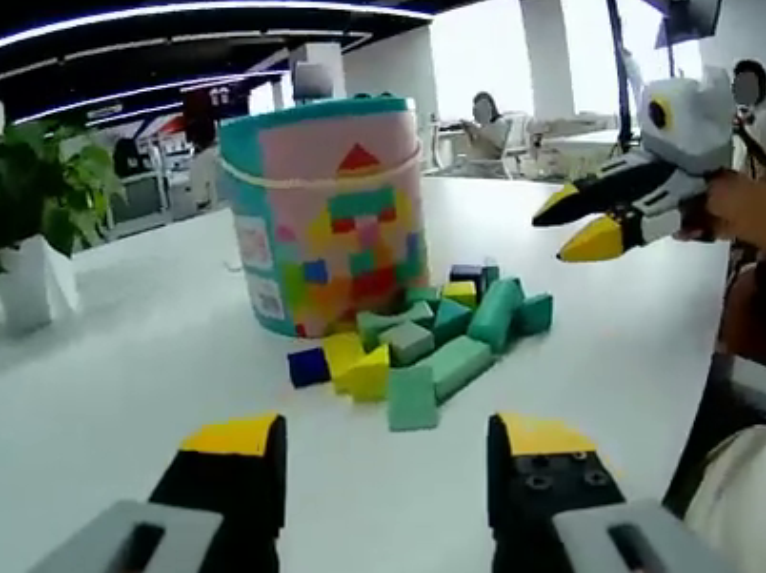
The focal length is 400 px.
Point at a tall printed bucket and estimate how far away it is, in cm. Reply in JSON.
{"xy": [319, 185], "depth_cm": 31.5}
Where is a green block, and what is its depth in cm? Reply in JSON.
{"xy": [412, 389], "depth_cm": 24.3}
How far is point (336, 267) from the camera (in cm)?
33.7
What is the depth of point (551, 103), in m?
4.504
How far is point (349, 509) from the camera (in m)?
0.175
